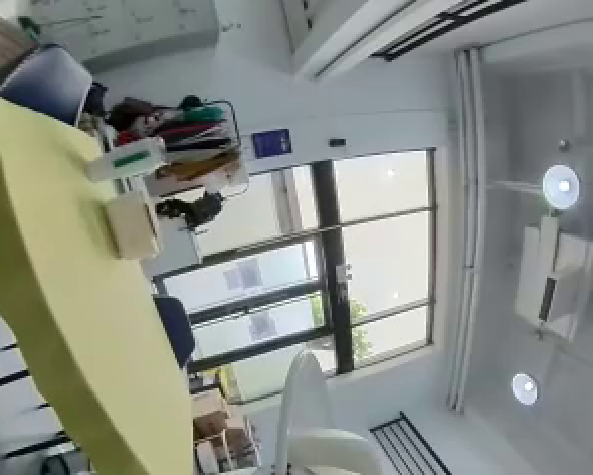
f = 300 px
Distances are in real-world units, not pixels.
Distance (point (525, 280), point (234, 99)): 15 feet
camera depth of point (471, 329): 15 feet
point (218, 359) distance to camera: 14 feet
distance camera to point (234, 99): 12 feet
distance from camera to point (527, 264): 13 feet
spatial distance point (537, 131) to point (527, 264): 6 feet
